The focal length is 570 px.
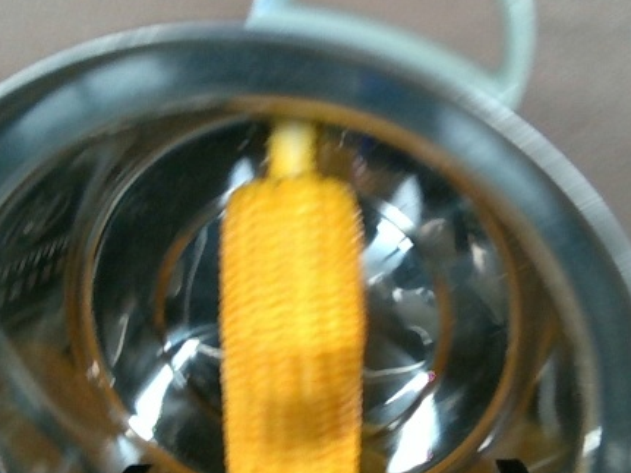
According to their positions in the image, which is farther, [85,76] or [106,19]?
[106,19]

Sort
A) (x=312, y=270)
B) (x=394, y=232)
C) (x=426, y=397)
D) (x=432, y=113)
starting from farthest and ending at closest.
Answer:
(x=426, y=397) > (x=394, y=232) > (x=312, y=270) > (x=432, y=113)

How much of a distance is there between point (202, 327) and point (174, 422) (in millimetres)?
51

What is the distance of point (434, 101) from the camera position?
5.35 inches

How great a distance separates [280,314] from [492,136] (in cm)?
9.1

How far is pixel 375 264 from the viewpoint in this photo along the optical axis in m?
0.279

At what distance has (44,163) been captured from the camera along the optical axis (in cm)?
16.3

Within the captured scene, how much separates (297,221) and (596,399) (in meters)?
0.106

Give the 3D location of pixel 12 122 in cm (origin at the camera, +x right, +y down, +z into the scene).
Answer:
(-7.5, -2.8, 14.8)

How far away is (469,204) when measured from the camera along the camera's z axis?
258 millimetres

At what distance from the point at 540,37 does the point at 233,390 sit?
19.7 cm

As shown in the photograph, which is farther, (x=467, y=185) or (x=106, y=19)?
(x=106, y=19)

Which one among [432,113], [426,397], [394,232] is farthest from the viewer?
[426,397]

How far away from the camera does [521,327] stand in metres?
0.271

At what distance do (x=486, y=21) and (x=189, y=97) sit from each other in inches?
6.34

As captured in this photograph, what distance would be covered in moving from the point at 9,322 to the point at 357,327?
12.9 centimetres

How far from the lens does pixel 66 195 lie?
0.210 meters

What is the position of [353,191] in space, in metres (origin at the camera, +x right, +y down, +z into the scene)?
(0.018, -0.021, 0.262)

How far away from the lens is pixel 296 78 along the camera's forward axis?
13.9cm

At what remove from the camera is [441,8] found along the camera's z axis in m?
0.250

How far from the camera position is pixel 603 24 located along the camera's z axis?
0.241m

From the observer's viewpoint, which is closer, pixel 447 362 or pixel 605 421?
pixel 605 421

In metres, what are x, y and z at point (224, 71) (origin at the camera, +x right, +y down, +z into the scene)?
(-0.021, -0.039, 0.139)
